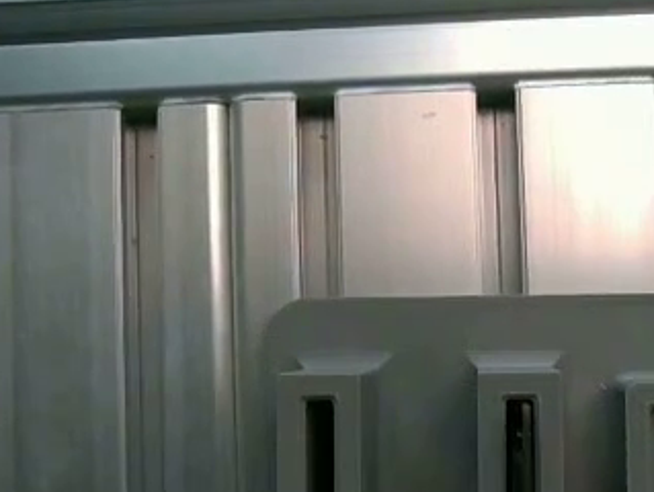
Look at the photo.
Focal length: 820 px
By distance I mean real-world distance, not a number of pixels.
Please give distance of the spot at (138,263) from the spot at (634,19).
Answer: My estimate is 12 centimeters.
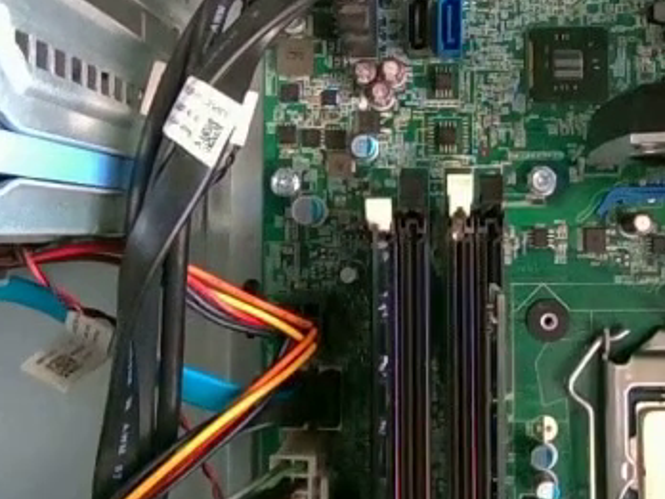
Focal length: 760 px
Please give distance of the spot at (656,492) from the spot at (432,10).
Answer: My estimate is 14 centimeters.
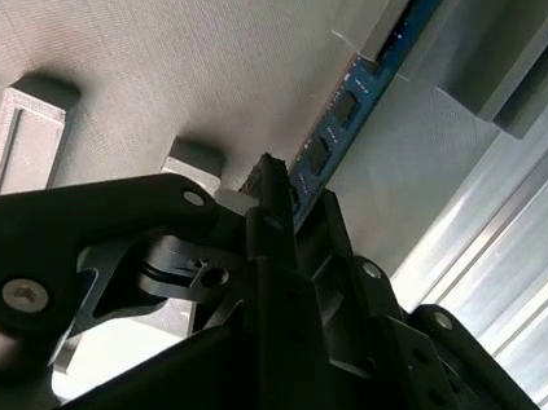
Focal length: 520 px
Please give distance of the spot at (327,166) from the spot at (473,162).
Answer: My estimate is 5 centimeters.
